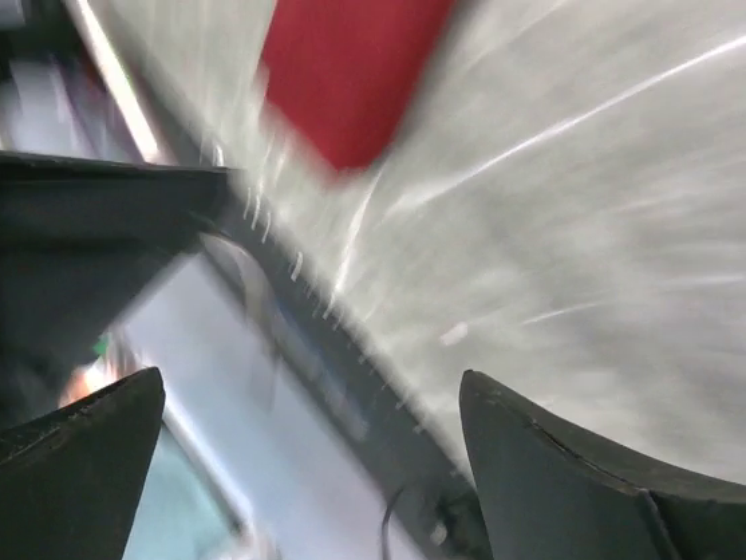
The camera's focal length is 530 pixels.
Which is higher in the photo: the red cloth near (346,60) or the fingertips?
The red cloth near (346,60) is higher in the photo.

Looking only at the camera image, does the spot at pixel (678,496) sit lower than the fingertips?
Yes.

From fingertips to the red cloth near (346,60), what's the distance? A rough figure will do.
16 cm away.

